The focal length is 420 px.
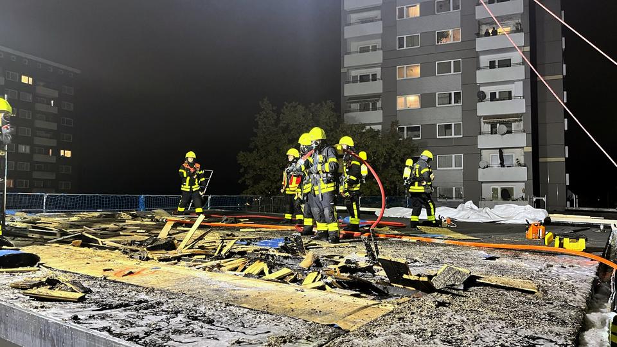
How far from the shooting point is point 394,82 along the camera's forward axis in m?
36.7

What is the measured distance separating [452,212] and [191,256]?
1389 centimetres

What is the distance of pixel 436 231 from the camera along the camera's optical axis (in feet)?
36.9

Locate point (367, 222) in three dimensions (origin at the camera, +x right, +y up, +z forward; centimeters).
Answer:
(195, -159, 1362)

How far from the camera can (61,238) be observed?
8070mm

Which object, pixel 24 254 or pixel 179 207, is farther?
pixel 179 207

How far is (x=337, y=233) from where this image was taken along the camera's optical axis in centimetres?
836

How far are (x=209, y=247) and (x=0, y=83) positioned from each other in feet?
234

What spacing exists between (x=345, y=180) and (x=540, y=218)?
9.76m

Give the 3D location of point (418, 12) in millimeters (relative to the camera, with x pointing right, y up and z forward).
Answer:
(9556, 14040, 36219)

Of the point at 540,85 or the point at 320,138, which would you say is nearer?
the point at 320,138

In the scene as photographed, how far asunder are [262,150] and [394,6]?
1815 cm

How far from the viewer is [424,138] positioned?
35.2 metres

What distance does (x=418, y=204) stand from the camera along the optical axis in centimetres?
1210

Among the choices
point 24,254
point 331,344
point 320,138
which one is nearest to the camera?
point 331,344

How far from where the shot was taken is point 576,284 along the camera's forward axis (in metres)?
4.55

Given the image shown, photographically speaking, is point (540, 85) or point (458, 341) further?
point (540, 85)

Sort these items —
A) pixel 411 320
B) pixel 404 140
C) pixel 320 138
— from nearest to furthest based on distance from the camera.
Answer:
pixel 411 320, pixel 320 138, pixel 404 140

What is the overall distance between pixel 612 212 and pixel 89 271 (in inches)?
1498

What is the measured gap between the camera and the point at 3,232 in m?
8.04

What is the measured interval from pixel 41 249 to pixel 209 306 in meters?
5.18

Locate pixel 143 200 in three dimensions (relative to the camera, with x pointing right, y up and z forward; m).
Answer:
(-7.93, -1.31, 19.89)

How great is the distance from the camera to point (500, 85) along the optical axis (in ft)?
111
